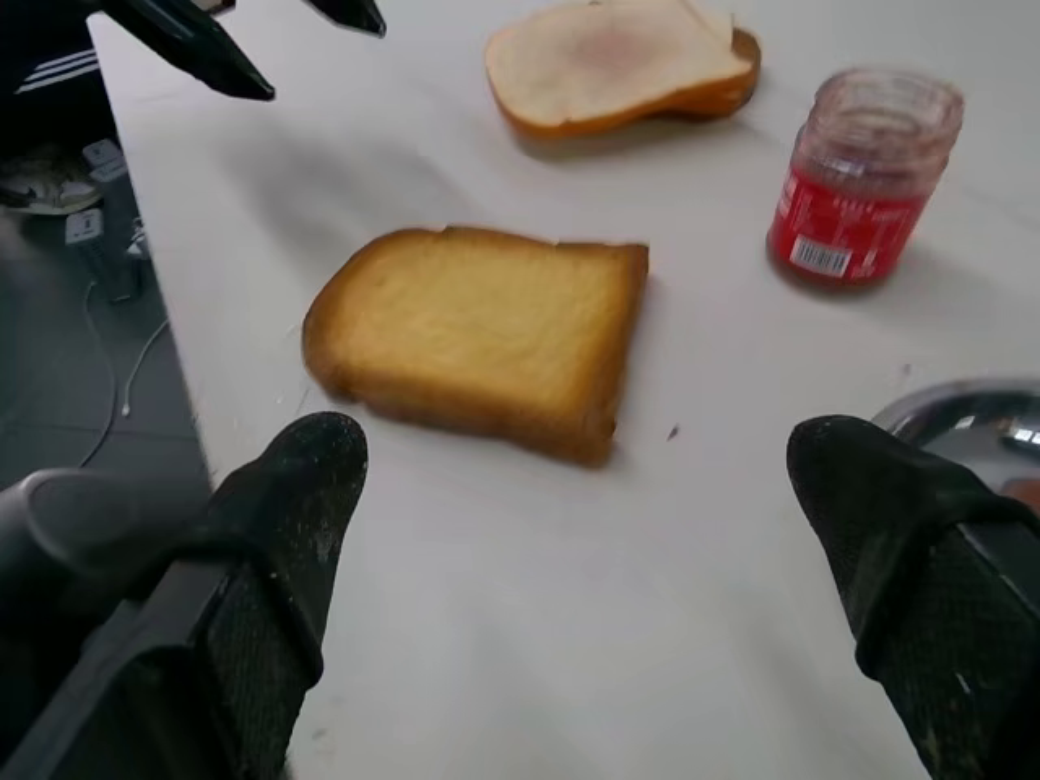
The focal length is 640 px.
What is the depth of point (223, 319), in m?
0.32
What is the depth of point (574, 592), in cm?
21.8
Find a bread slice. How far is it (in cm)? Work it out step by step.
Location: (460, 329)
Endpoints: (318, 294), (624, 357)
Span in pixels = sqrt((624 - 318)^2 + (357 - 294)^2) = 312 px
Real span: about 14.3 cm
Distance from the camera = focal length * real span / span in pixels = 640 * 14.3 / 312 = 29.3 cm
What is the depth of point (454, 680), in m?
0.20
